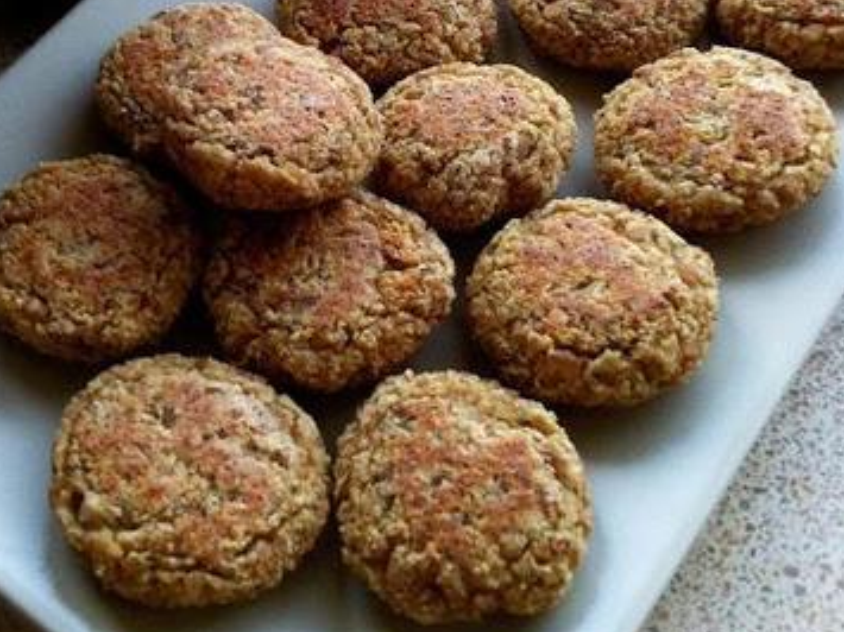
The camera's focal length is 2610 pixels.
Please report the distance between the lens and the round croquette @ (x=189, y=481).
Answer:
19.8 inches
Please report the distance between the lens and the point at (x=288, y=533).
Answer:
19.6 inches
Please report the distance between the lens and the point at (x=338, y=426).
Answer:
21.0 inches
Please report the distance between the lens and the point at (x=417, y=193).
Answer:
21.7 inches
Please report the distance between the lens and the point at (x=819, y=569).
Answer:
20.6 inches
Now find how far the round croquette @ (x=189, y=481) is from the point at (x=819, y=569).
Answer:
5.1 inches
